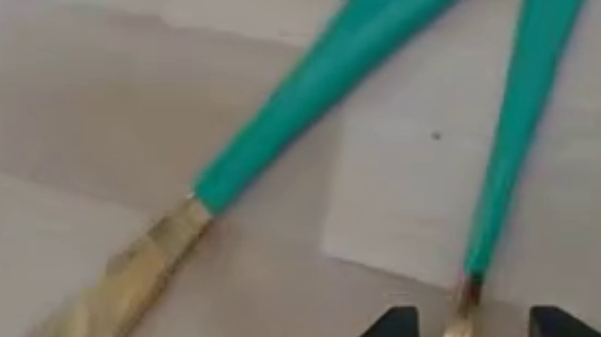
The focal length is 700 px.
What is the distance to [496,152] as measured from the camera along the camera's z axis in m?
0.153

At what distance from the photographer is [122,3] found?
0.198 meters

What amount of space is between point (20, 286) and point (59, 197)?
0.028 meters

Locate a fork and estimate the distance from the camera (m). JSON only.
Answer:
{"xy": [487, 199], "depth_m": 0.153}

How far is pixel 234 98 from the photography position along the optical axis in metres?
0.183

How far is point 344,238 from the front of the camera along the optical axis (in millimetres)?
169

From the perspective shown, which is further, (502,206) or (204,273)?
(204,273)

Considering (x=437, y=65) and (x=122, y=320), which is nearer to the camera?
(x=437, y=65)

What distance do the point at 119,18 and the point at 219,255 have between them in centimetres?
6.8

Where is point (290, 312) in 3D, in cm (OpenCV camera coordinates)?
(-0.2, 3.5, 17.5)

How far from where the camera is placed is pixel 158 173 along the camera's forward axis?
0.629 feet

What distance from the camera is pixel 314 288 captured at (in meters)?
0.172

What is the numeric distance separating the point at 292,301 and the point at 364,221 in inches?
1.07

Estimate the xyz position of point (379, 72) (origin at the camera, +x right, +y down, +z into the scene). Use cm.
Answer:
(1.9, -2.2, 16.7)

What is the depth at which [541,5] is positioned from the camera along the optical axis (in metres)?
0.150

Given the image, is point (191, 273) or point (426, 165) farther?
point (191, 273)

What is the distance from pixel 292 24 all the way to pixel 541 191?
7.2 centimetres

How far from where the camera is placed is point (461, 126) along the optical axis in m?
0.158

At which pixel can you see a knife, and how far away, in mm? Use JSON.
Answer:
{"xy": [290, 111], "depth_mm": 173}
